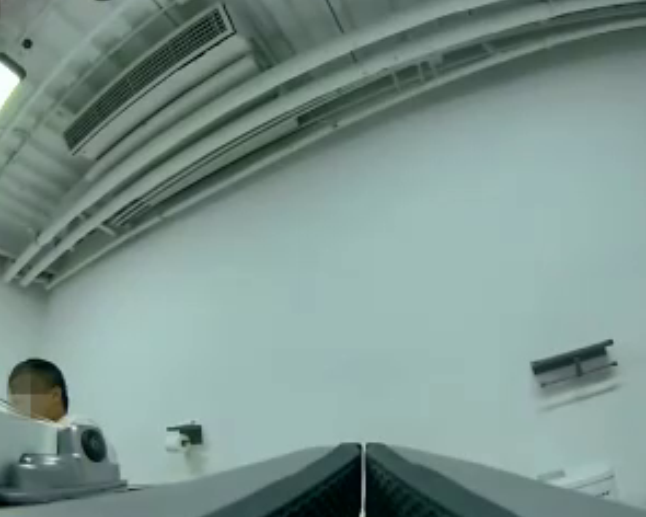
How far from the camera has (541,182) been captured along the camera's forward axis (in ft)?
4.028

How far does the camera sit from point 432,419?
3.591 feet

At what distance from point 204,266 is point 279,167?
0.742 m

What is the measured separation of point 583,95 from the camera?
1.272 meters

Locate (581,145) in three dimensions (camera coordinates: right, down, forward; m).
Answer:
(1.151, -0.535, 1.198)

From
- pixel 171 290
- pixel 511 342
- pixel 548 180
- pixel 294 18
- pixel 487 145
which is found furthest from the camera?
pixel 171 290

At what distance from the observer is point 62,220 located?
7.005ft

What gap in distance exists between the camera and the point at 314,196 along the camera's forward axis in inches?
69.65

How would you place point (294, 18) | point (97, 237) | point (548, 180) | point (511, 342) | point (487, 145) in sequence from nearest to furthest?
point (511, 342) < point (548, 180) < point (487, 145) < point (294, 18) < point (97, 237)

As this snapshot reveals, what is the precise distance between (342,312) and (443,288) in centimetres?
44.9

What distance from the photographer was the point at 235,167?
203.6cm

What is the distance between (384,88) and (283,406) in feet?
5.643

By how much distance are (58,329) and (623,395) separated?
13.177 feet

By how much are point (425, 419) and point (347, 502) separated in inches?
47.43

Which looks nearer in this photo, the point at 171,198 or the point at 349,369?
the point at 349,369

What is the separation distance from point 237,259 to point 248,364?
1.963 ft

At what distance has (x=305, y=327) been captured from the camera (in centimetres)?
149.1

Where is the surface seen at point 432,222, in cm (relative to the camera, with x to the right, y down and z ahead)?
(48.0, -16.4, 140.0)

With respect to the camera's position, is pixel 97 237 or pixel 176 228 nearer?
pixel 176 228

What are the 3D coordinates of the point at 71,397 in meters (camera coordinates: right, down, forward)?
(-2.055, 1.071, 2.226)

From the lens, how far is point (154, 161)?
6.499 ft

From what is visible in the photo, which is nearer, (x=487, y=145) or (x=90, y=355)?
(x=487, y=145)

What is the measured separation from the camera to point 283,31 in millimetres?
1616
